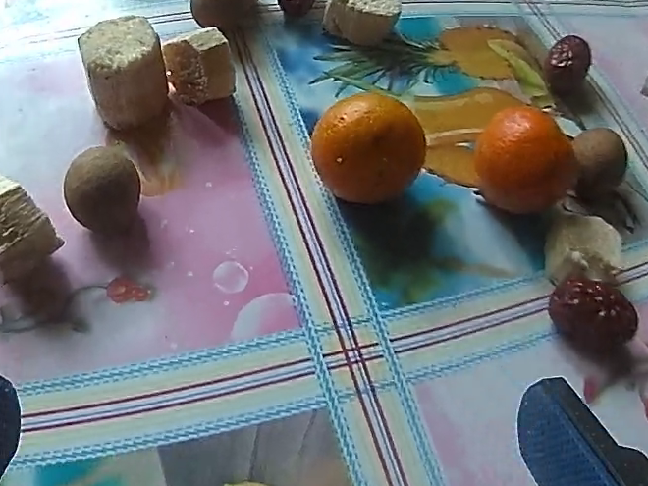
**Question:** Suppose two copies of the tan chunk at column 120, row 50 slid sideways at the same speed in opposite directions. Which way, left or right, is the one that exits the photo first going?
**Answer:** left

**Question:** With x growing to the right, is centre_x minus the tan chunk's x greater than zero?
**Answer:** yes

